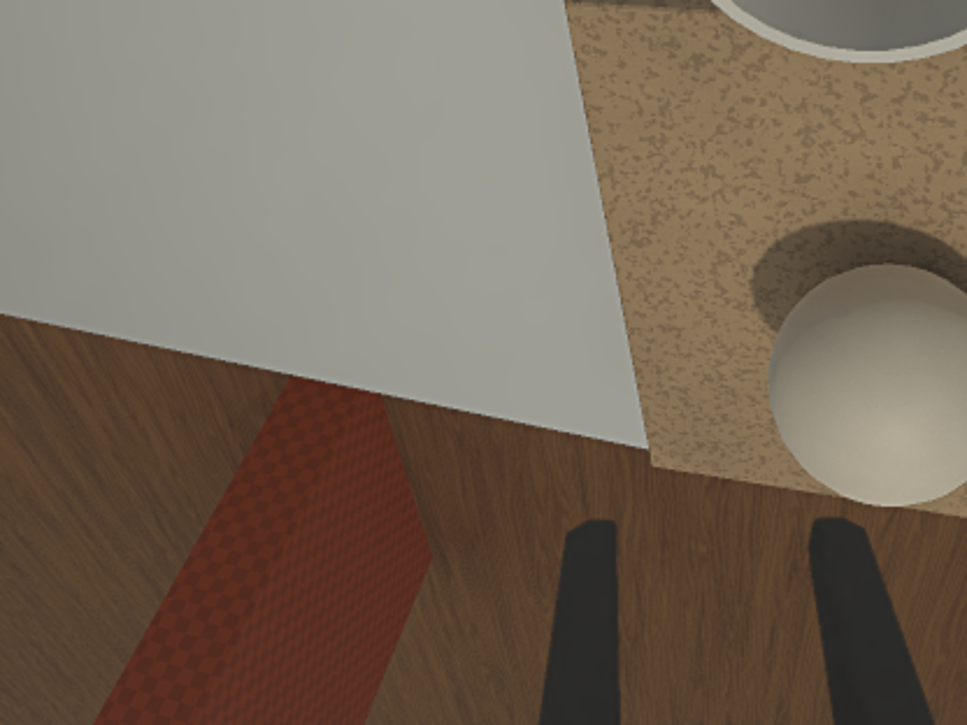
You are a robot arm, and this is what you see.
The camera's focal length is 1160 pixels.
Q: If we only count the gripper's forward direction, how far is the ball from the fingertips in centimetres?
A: ~16.1 cm
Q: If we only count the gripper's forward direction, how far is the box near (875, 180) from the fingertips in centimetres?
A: ~21.9 cm
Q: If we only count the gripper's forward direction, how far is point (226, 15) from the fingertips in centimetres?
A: ~31.8 cm
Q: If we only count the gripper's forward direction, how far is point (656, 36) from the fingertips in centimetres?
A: ~23.3 cm
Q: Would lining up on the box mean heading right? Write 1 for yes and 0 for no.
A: 1
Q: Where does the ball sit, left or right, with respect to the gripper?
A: right
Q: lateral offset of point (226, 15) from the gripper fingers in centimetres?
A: left by 14.6 cm
